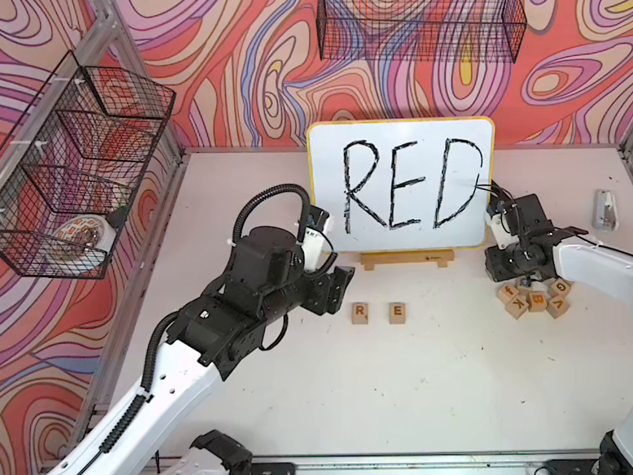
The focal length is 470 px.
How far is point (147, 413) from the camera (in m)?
0.448
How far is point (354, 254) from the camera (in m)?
0.968
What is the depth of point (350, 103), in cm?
115.9
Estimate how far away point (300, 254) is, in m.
0.720
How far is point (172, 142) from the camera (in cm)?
121.0
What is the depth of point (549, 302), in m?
0.928
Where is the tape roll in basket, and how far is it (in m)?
(92, 229), 0.739 m
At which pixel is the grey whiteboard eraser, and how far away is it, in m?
(606, 204), 1.084 m
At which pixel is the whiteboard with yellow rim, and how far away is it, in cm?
(383, 184), 91.4 cm
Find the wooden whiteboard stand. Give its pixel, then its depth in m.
(368, 260), 0.967 m
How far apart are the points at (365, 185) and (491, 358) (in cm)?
40.1
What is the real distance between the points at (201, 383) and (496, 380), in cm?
56.9
